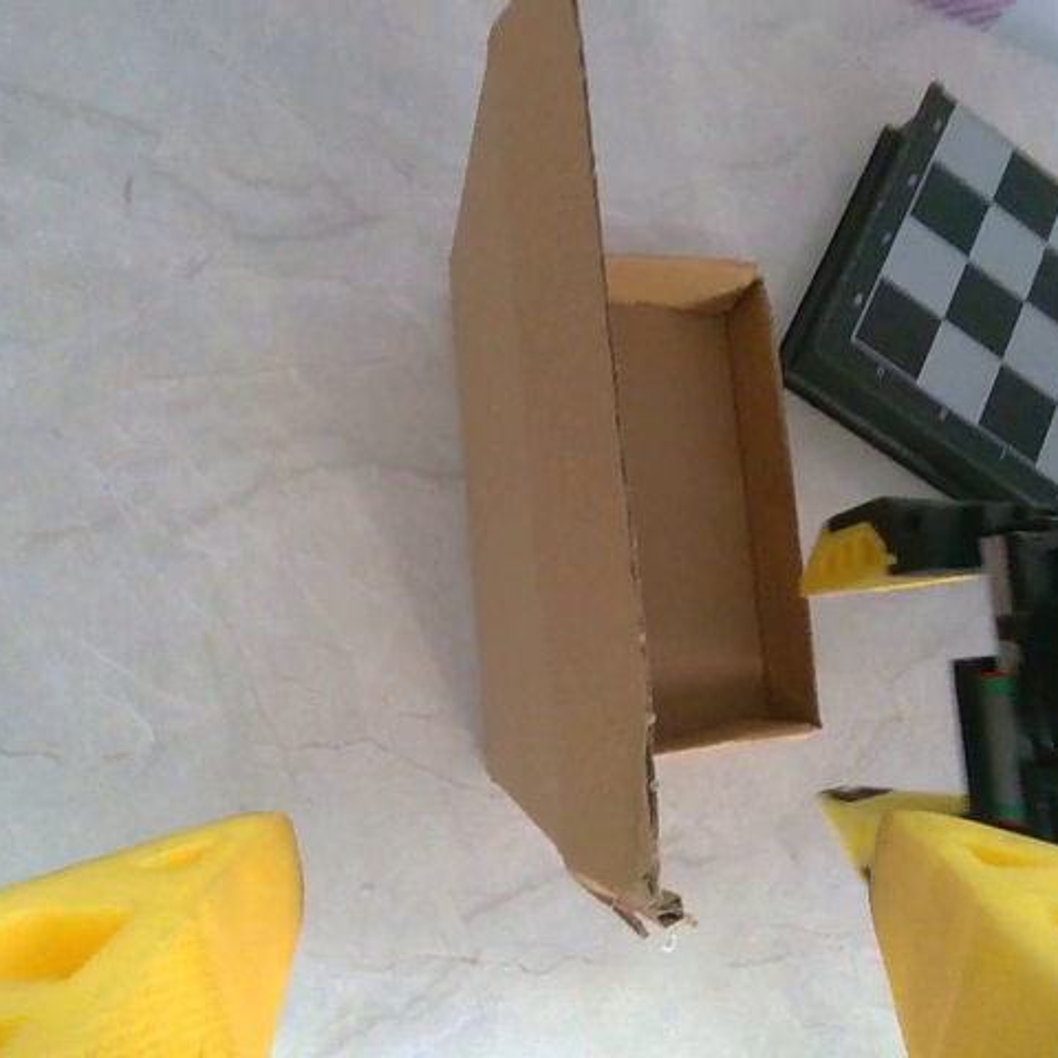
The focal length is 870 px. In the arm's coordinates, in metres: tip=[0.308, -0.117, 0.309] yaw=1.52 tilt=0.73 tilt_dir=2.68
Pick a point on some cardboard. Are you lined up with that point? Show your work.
Cardboard: pixel (660, 351)
Spot straight below the gripper: (351, 750)
Gap right in the picture ≈ 0.139 m
Gap up in the picture ≈ 0.187 m
Picture right, in the arm's axes = (cos(yaw), sin(yaw)) = (cos(1.52), sin(1.52)) = (0.051, 0.999)
Picture up, in the arm's axes = (-sin(yaw), cos(yaw)) = (-0.999, 0.051)
Move = gap right × picture right + gap up × picture up = 0.139 × (0.051, 0.999) + 0.187 × (-0.999, 0.051) = (-0.180, 0.148) m
New position = tip + move = (0.308, -0.117) + (-0.180, 0.148) = (0.128, 0.031) m
Length of the move = √((-0.180)² + 0.148²) = 0.233 m
Lined up (within 0.02 m)? 0.233 ≥ 0.02, so no
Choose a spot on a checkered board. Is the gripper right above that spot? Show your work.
Checkered board: pixel (992, 331)
Spot straight below the gripper: (351, 750)
Gap right in the picture ≈ 0.306 m
Gap up in the picture ≈ 0.203 m
Picture right, in the arm's axes = (cos(yaw), sin(yaw)) = (cos(1.52), sin(1.52)) = (0.051, 0.999)
Picture up, in the arm's axes = (-sin(yaw), cos(yaw)) = (-0.999, 0.051)
Move = gap right × picture right + gap up × picture up = 0.306 × (0.051, 0.999) + 0.203 × (-0.999, 0.051) = (-0.187, 0.316) m
New position = tip + move = (0.308, -0.117) + (-0.187, 0.316) = (0.121, 0.199) m
Length of the move = √((-0.187)² + 0.316²) = 0.367 m
Lined up (within 0.02 m)? 0.367 ≥ 0.02, so no
